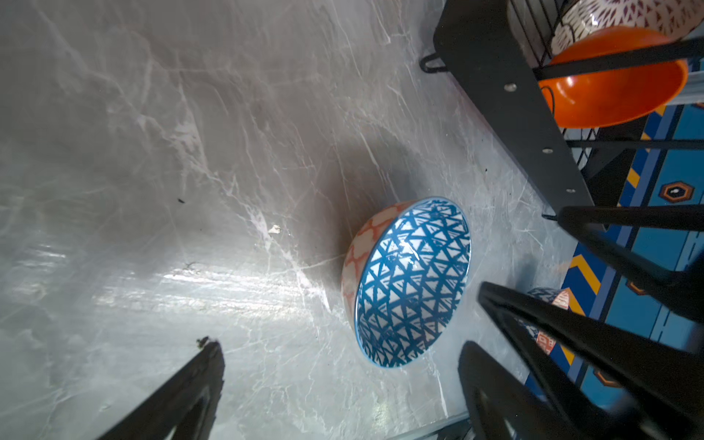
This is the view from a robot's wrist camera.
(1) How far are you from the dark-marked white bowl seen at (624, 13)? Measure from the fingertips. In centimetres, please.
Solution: 40.9 centimetres.
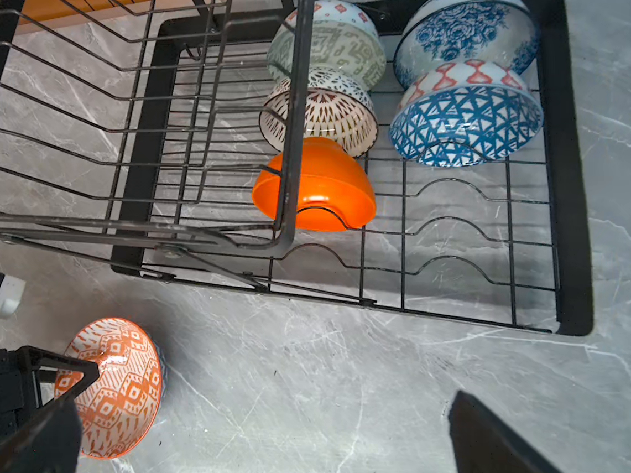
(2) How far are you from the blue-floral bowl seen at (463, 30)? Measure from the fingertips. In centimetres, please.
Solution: 34.9 centimetres.
